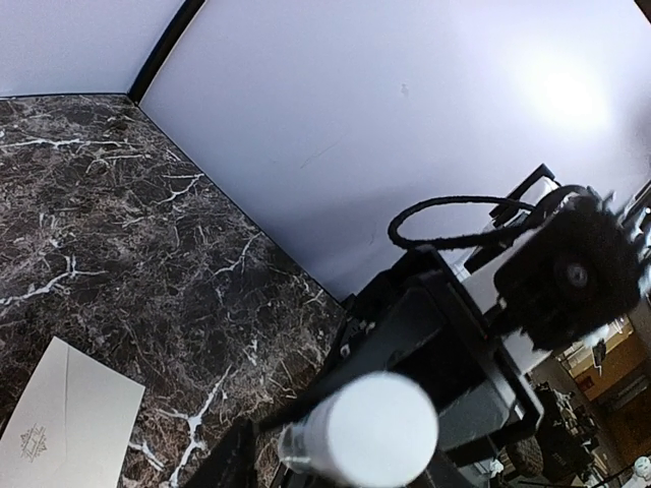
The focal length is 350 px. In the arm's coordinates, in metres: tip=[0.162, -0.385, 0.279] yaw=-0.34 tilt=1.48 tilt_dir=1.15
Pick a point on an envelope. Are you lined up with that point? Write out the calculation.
Envelope: pixel (66, 434)
Spot straight below the gripper: below the image
Gap right in the image ~ -0.067 m
Gap up in the image ~ 0.051 m
Image right, in the arm's axes = (cos(yaw), sin(yaw)) = (cos(-0.34), sin(-0.34)) = (0.943, -0.333)
Image up, in the arm's axes = (-sin(yaw), cos(yaw)) = (0.333, 0.943)
Move = gap right * image right + gap up * image up = -0.067 * (0.943, -0.333) + 0.051 * (0.333, 0.943) = (-0.046, 0.070) m
Target = tip + move = (0.162, -0.385) + (-0.046, 0.070) = (0.116, -0.315) m
Length of the move = sqrt((-0.046)**2 + 0.070**2) = 0.084 m
Lined up (within 0.02 m)? 0.084 >= 0.02, so no
